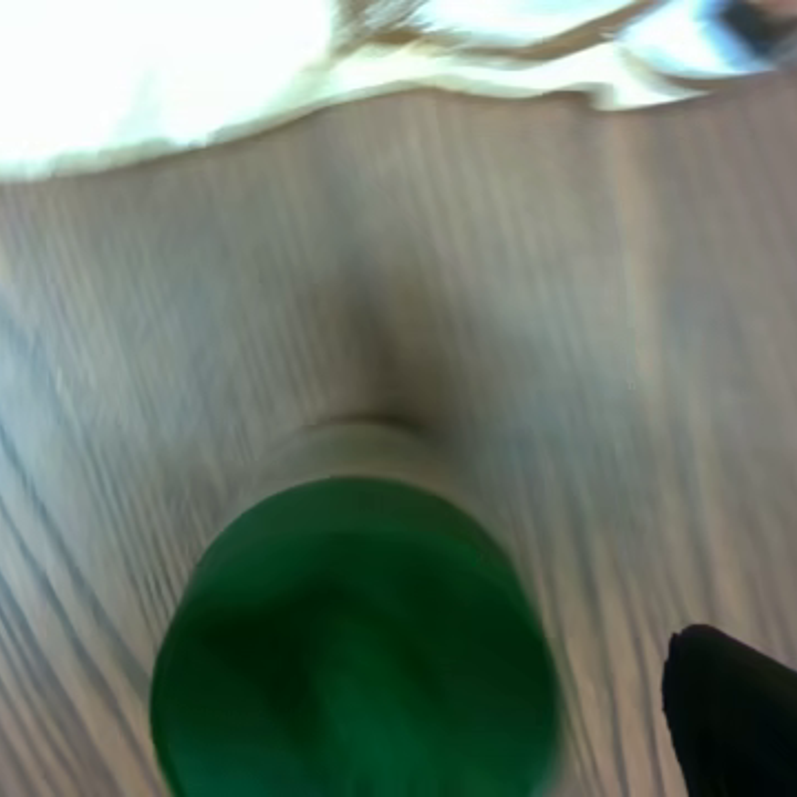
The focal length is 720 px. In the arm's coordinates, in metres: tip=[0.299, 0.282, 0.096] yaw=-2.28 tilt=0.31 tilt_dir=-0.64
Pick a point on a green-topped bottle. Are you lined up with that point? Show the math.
Green-topped bottle: pixel (350, 623)
Going straight down, the gripper lands at: (323, 631)
Offset right in the picture: about 0.004 m
Offset up in the picture: about 0.000 m
Picture right, in the arm's axes = (cos(yaw), sin(yaw)) = (cos(-2.28), sin(-2.28)) = (-0.651, -0.759)
Picture up, in the arm's axes = (-sin(yaw), cos(yaw)) = (0.759, -0.651)
Move = offset right * picture right + offset up * picture up = 0.004 * (-0.651, -0.759) + 0.000 * (0.759, -0.651) = (-0.003, -0.003) m
Goal = tip + move = (0.299, 0.282) + (-0.003, -0.003) = (0.296, 0.279) m
Distance to move = sqrt((-0.003)^2 + (-0.003)^2) = 0.004 m
Lined up (within 0.02 m)? 0.004 < 0.02, so yes
